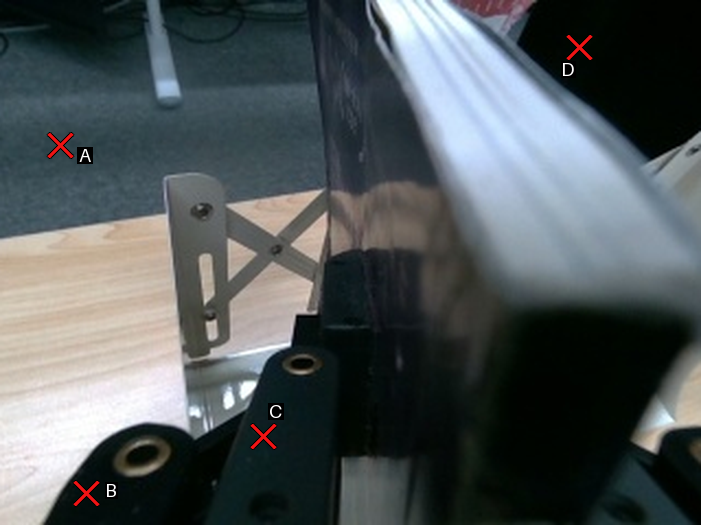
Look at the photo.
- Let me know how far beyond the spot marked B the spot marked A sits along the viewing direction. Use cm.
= 120.7
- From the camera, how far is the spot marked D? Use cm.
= 116.7
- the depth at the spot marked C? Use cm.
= 6.2
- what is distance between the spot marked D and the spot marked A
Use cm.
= 136.4
